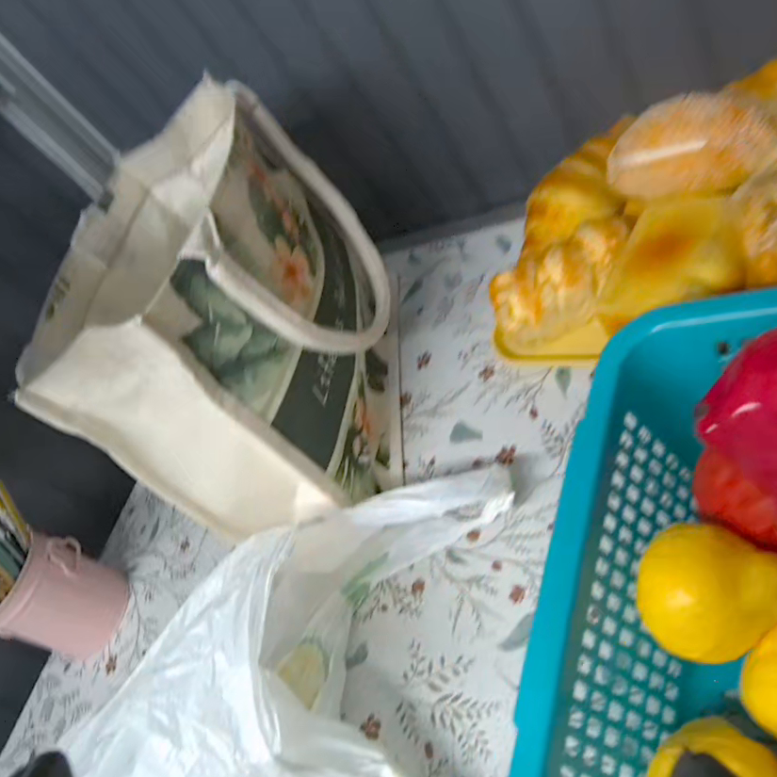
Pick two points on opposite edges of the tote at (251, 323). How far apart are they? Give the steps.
Real size: about 29.9 cm
Endpoints: (84, 216), (400, 419)
Size in the image = sqrt((400 - 84)^2 + (419 - 216)^2) = 376 px
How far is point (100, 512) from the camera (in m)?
0.805
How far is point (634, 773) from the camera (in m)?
0.285
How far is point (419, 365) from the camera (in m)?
0.576
